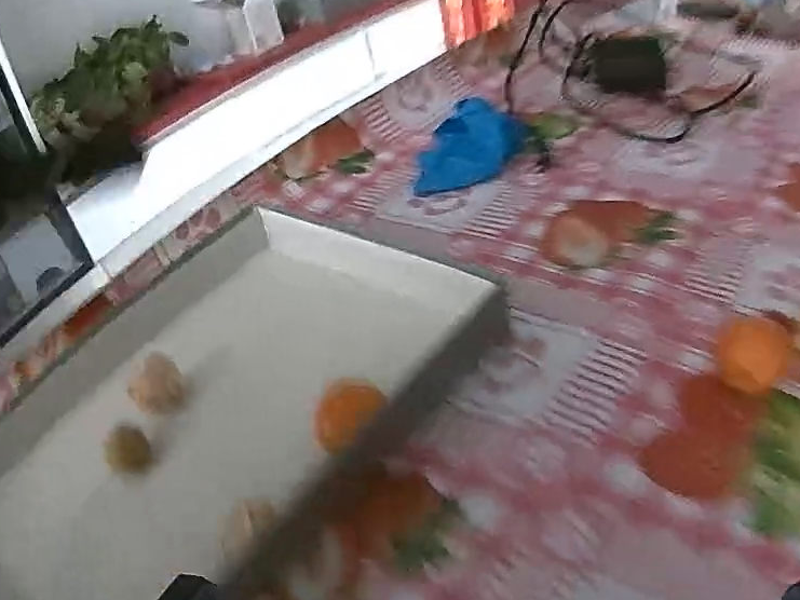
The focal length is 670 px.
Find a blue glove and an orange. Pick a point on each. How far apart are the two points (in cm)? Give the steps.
Blue glove: pixel (478, 136), depth ≈ 48.2 cm
Orange: pixel (754, 350), depth ≈ 27.8 cm
Offset across the image ≈ 21.7 cm
Depth offset = 48.2 - 27.8 = 20.4 cm
Distance = √(offset across the image² + depth offset²) = √(21.7² + 20.4²) = 29.8 cm
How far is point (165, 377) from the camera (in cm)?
32.4
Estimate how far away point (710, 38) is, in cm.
64.2
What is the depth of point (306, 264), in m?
0.413
